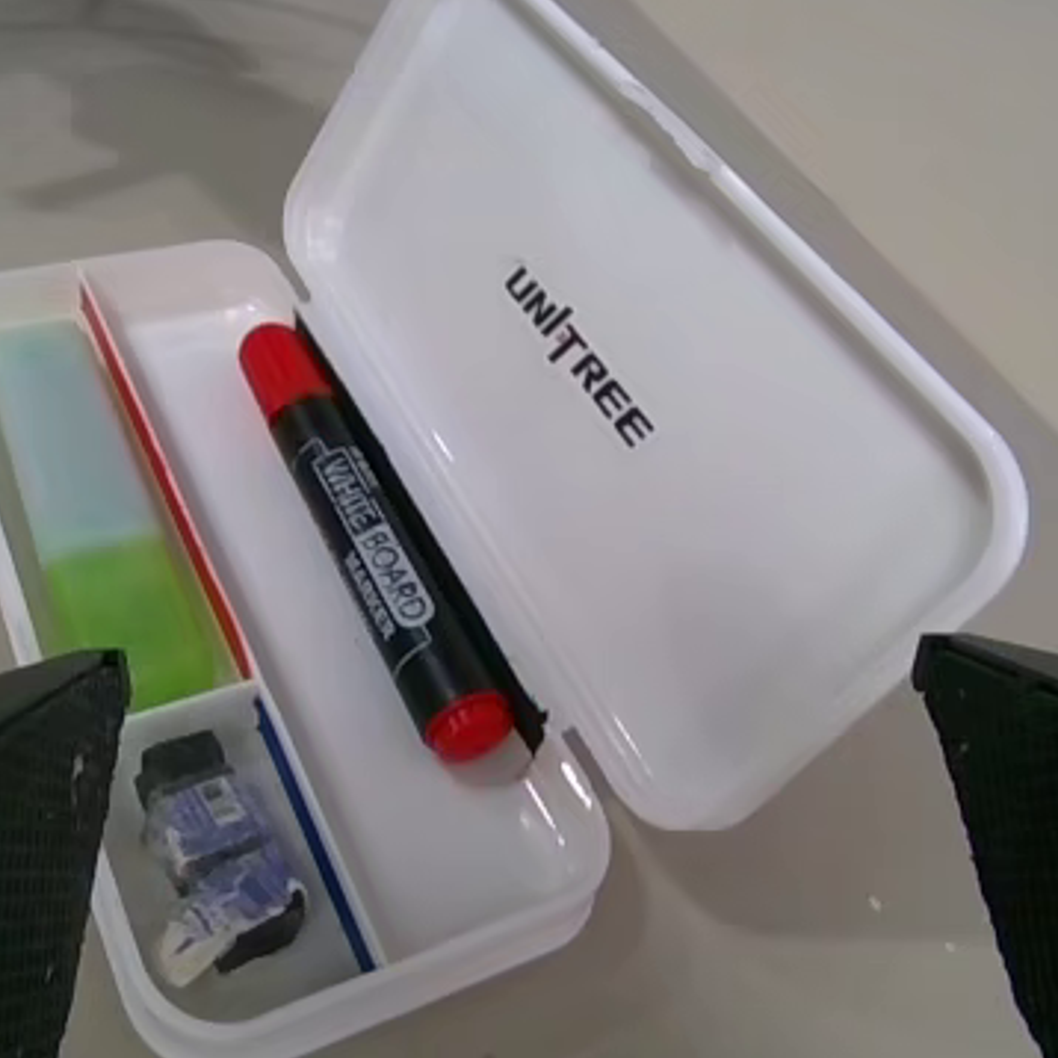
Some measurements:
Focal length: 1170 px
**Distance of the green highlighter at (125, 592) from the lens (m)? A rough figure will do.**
0.23 metres

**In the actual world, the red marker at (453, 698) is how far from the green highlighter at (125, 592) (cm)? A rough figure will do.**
7 centimetres

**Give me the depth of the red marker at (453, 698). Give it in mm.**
224 millimetres

